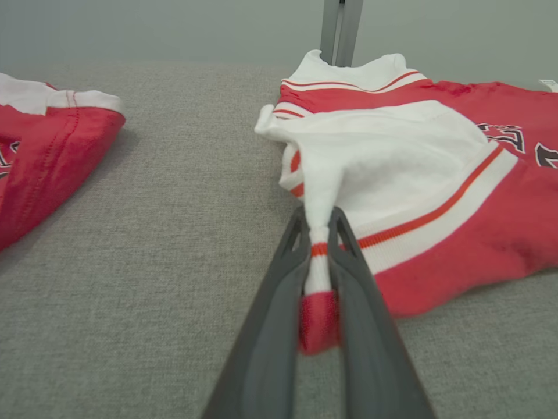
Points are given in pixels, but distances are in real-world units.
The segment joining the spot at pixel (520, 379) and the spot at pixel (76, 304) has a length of 20.9 centimeters.
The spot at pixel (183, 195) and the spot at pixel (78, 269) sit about 6.5 centimeters from each other.
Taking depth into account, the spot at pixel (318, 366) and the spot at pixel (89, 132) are 18.5 centimeters apart.
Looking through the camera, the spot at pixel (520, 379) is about 11.7 centimeters away.
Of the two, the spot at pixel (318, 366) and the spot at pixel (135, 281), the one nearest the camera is the spot at pixel (318, 366).
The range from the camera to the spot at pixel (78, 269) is 15.3 centimeters.
